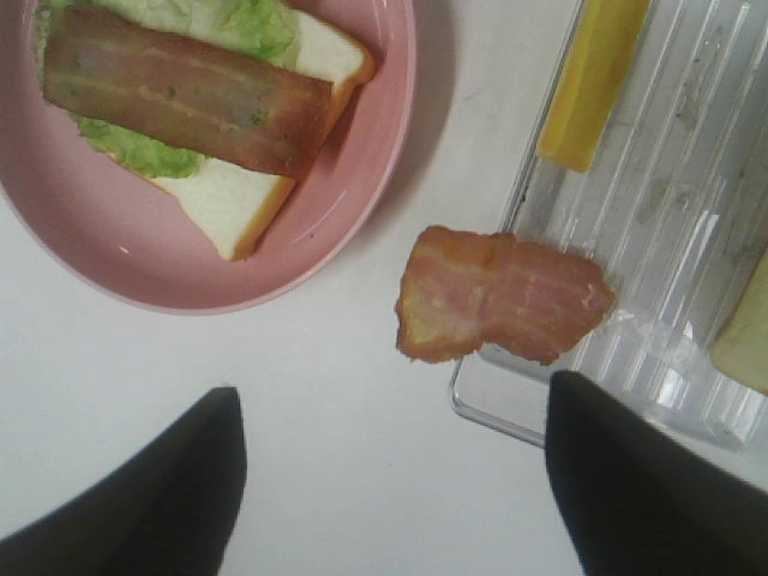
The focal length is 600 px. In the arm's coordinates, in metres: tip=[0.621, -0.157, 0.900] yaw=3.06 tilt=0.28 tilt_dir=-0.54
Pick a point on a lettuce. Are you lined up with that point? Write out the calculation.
Lettuce: pixel (257, 29)
Going straight down, the gripper lands at: (433, 316)
Offset right in the image ~ -0.085 m
Offset up in the image ~ 0.091 m
Image right, in the arm's axes = (cos(yaw), sin(yaw)) = (cos(3.06), sin(3.06)) = (-0.997, 0.082)
Image up, in the arm's axes = (-sin(yaw), cos(yaw)) = (-0.082, -0.997)
Move = offset right * image right + offset up * image up = -0.085 * (-0.997, 0.082) + 0.091 * (-0.082, -0.997) = (0.077, -0.098) m
New position = tip + move = (0.621, -0.157) + (0.077, -0.098) = (0.698, -0.255) m
Distance to move = sqrt(0.077**2 + (-0.098)**2) = 0.125 m
Lined up (within 0.02 m)? 0.125 >= 0.02, so no
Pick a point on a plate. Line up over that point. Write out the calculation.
Plate: pixel (105, 222)
Going straight down, the gripper lands at: (433, 316)
Offset right in the image ~ -0.172 m
Offset up in the image ~ 0.006 m
Image right, in the arm's axes = (cos(yaw), sin(yaw)) = (cos(3.06), sin(3.06)) = (-0.997, 0.082)
Image up, in the arm's axes = (-sin(yaw), cos(yaw)) = (-0.082, -0.997)
Move = offset right * image right + offset up * image up = -0.172 * (-0.997, 0.082) + 0.006 * (-0.082, -0.997) = (0.171, -0.020) m
New position = tip + move = (0.621, -0.157) + (0.171, -0.020) = (0.792, -0.177) m
Distance to move = sqrt(0.171**2 + (-0.020)**2) = 0.172 m
Lined up already (within 0.02 m)? 0.172 >= 0.02, so no
